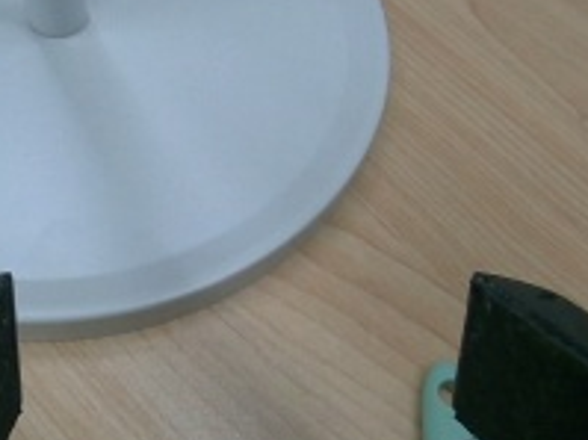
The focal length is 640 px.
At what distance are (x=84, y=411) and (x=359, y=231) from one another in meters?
0.092

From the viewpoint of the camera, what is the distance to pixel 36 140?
17.6 cm

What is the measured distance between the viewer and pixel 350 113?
0.200m

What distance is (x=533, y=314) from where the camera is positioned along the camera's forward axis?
0.087 m

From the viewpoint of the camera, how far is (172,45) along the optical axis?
0.664 ft

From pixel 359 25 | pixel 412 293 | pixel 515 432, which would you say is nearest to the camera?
pixel 515 432

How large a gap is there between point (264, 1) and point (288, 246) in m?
0.090

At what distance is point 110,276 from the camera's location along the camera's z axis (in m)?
0.159

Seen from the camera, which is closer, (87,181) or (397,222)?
(87,181)

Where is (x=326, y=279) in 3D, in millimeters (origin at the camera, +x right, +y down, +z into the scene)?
(8, 17, 182)

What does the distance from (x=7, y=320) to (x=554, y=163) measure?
0.180 m

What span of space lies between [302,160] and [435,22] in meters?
0.087

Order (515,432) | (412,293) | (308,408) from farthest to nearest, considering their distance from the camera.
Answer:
(412,293), (308,408), (515,432)

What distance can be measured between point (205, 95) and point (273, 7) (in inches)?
1.73

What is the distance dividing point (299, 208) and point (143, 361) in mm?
59

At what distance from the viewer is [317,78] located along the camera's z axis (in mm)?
205

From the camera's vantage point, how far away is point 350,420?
0.162 meters

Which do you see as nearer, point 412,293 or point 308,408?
point 308,408

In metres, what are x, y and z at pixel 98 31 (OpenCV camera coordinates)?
(-0.062, -0.060, 0.201)

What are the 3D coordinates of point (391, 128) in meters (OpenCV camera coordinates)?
(0.030, -0.028, 0.213)

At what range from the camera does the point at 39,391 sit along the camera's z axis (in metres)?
0.150

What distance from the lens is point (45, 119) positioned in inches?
7.09

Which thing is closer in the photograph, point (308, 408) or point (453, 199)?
point (308, 408)
